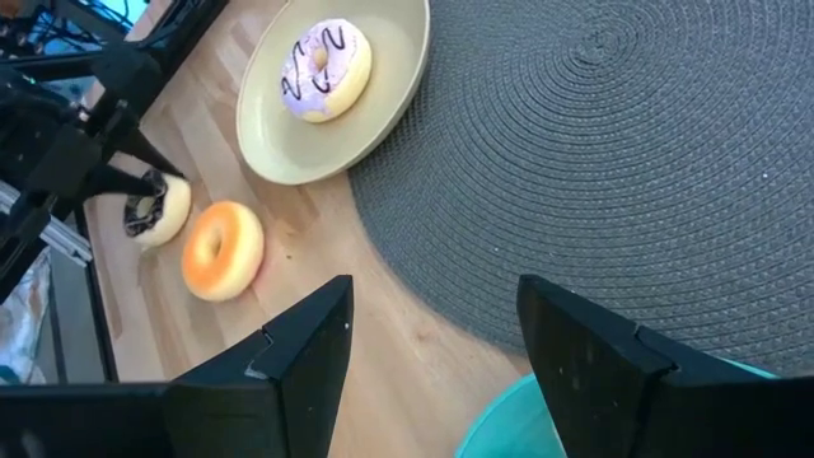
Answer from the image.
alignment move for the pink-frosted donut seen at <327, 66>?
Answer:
left: 2.7 inches, then up: 2.3 inches
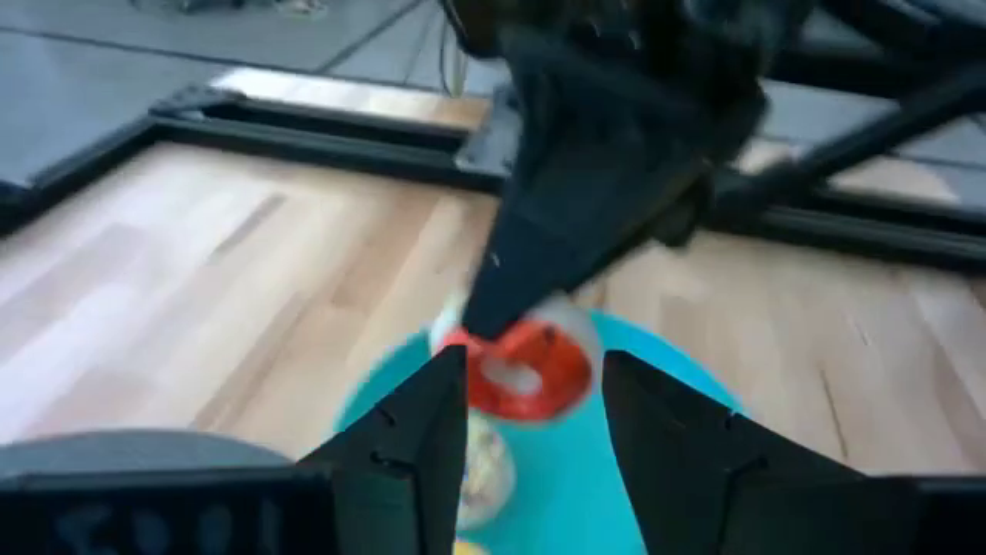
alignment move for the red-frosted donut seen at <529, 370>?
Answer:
left: 0.0 inches, then down: 0.6 inches
